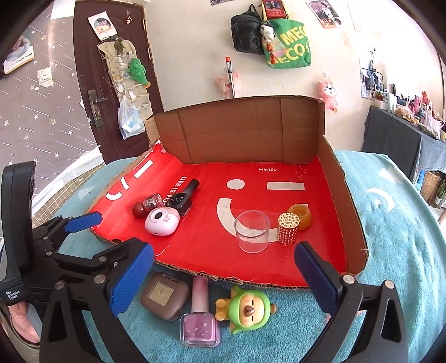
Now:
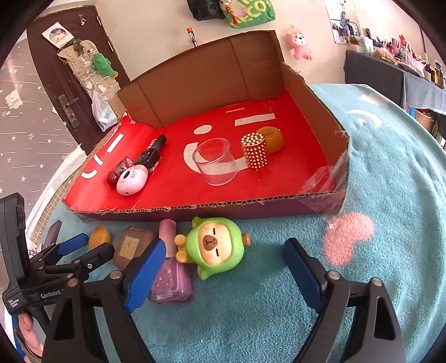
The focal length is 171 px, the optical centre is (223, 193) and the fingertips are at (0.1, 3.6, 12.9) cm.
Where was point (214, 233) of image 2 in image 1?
[252, 304]
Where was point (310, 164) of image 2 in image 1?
[331, 254]
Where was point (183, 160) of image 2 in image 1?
[217, 216]
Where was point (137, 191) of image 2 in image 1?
[167, 234]
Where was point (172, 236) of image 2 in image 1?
[206, 294]
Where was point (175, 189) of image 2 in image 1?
[208, 246]
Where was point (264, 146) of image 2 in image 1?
[297, 228]
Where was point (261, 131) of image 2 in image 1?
[294, 209]
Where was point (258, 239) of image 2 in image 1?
[279, 306]
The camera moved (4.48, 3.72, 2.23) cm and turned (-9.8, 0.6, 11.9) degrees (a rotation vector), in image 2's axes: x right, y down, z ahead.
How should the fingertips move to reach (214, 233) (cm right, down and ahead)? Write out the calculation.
In image 1: (252, 304)
Lens distortion: too large to triangulate
Estimated depth ≈ 11.0 cm
Right of the camera = (x - centre x) * depth / focal length = (214 - 223) * 11.0 / 171 = -0.6 cm
Down from the camera = (y - centre y) * depth / focal length = (233 - 193) * 11.0 / 171 = 2.6 cm
From the fingertips = (right, down, depth) - fingertips = (-0.6, 2.6, 11.0) - (0.1, 3.6, 12.9) = (-0.7, -1.0, -1.9) cm
Between the fingers? maybe
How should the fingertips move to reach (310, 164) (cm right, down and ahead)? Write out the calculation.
In image 1: (331, 254)
Lens distortion: too large to triangulate
Estimated depth ≈ 14.3 cm
Right of the camera ≈ 8.1 cm
Down from the camera ≈ -2.7 cm
From the fingertips = (right, down, depth) - fingertips = (8.1, -2.7, 14.3) - (0.1, 3.6, 12.9) = (8.0, -6.3, 1.4) cm
Between the fingers? no
